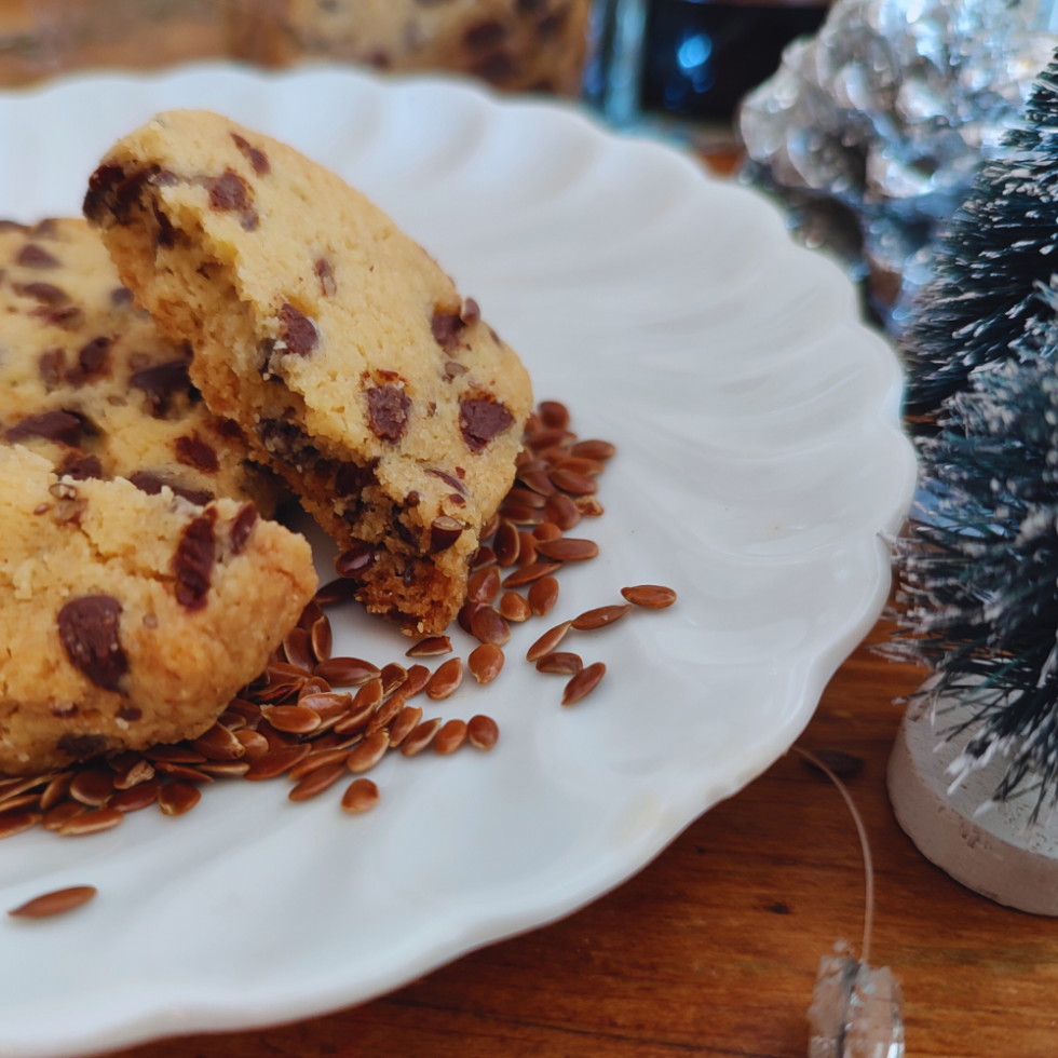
[request] If you stretched a string from the chocolate chip at pixel (x=195, y=560) straight to the broken cookie half at pixel (x=322, y=349), how long would it be in mm? Leave out the unit.
[reply] 21
[request] Camera-wise, the brown seed at pixel (x=54, y=903) or the broken cookie half at pixel (x=322, y=349), which is closer?
[reply] brown seed
[request] Camera distance of the chocolate chip at pixel (x=195, y=560) in mm? Leave out the unit.
[reply] 92
